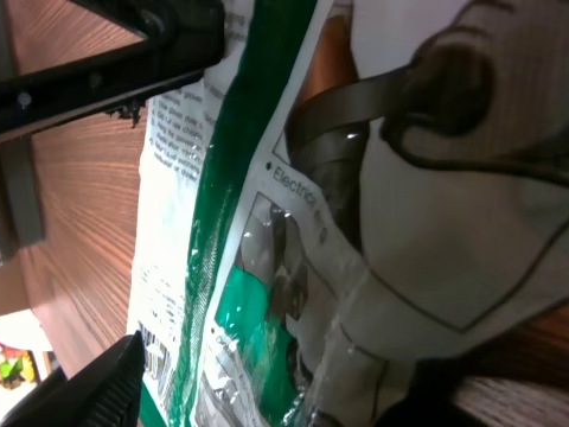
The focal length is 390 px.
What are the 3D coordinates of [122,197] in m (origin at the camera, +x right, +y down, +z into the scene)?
(-0.086, -0.009, 0.196)

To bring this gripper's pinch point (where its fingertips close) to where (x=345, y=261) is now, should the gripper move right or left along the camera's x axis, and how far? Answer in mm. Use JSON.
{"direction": "right", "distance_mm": 24}

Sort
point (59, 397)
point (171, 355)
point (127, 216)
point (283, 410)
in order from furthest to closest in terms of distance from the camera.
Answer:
1. point (127, 216)
2. point (171, 355)
3. point (283, 410)
4. point (59, 397)

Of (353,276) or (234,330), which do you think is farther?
(234,330)

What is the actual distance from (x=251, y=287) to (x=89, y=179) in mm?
171

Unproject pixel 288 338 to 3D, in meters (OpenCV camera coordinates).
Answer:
(0.001, 0.034, 0.105)

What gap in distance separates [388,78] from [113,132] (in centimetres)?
15.7

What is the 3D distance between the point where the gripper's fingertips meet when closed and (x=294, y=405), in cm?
2.4

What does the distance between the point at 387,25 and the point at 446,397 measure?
7.4 cm

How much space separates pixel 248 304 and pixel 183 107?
0.066 meters

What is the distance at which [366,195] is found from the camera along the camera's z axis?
3.23 inches

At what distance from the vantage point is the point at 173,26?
0.087 meters

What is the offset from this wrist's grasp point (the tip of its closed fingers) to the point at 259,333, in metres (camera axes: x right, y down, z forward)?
(0.003, 0.001, 0.020)

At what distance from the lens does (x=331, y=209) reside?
89 millimetres

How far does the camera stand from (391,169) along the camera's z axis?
7.7 cm

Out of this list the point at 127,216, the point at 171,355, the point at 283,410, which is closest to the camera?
the point at 283,410

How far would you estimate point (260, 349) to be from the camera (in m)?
0.114

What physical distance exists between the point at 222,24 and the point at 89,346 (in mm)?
350

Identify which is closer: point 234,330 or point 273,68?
point 273,68

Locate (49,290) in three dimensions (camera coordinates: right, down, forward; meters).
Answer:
(-0.304, 0.099, 0.466)

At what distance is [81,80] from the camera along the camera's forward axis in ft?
0.255

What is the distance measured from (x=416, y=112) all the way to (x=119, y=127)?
15.1 cm

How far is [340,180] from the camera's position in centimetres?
8.6

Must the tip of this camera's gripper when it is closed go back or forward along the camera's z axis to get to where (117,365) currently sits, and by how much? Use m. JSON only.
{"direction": "back", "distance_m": 0.023}

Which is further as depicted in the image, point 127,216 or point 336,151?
point 127,216

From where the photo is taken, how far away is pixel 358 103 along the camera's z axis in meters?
0.078

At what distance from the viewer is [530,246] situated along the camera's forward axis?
0.065 metres
